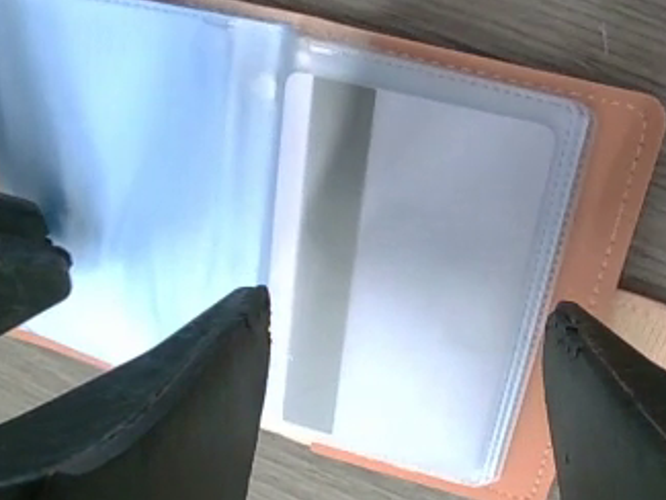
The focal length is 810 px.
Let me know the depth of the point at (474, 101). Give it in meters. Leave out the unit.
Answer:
0.157
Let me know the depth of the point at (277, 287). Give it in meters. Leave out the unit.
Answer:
0.185
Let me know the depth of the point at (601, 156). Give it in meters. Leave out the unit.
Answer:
0.151
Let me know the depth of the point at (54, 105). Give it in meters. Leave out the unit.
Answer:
0.189
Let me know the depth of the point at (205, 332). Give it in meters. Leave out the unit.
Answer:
0.125
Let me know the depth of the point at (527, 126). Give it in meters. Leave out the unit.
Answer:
0.154
